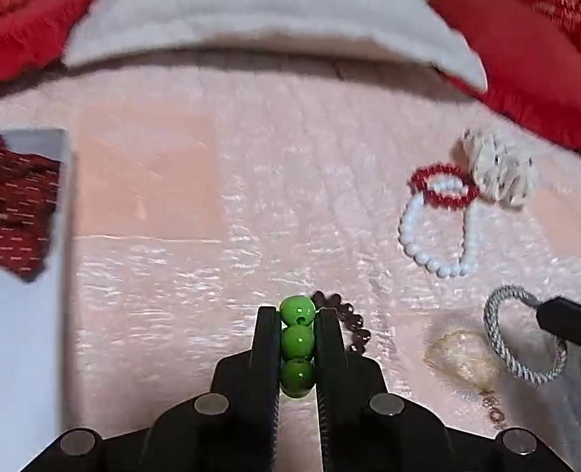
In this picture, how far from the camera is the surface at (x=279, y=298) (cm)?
25.4 centimetres

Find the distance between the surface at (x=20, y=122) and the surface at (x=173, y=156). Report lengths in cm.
13.7 centimetres

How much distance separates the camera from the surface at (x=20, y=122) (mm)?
291 millimetres

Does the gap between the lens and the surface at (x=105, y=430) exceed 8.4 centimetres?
yes

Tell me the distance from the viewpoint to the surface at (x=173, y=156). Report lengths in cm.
30.7 centimetres

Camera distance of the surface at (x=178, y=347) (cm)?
22.1 centimetres

